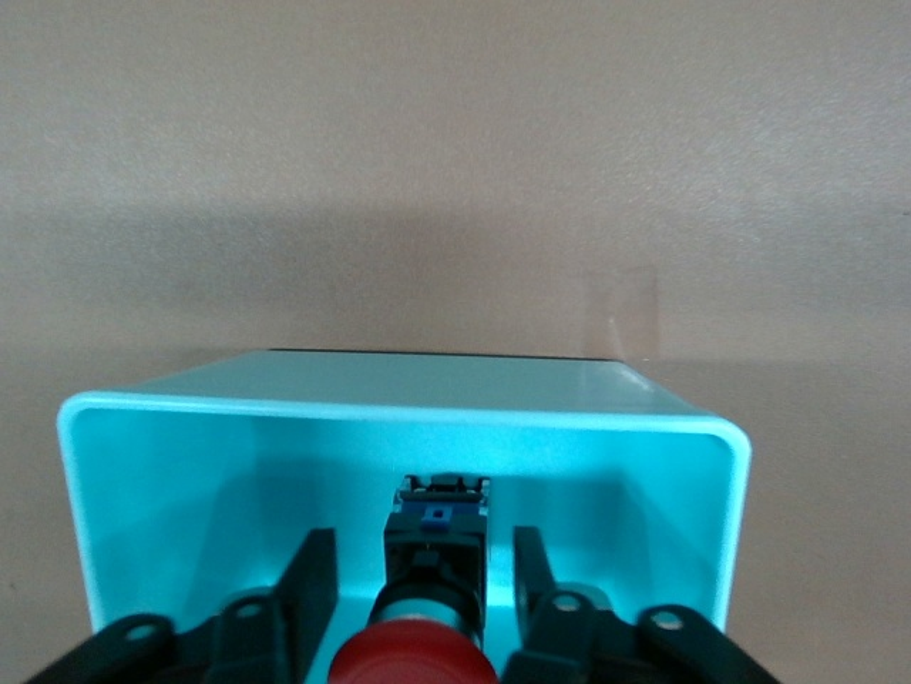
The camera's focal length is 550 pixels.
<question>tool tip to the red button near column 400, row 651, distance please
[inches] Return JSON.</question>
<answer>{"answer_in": 2.1}</answer>
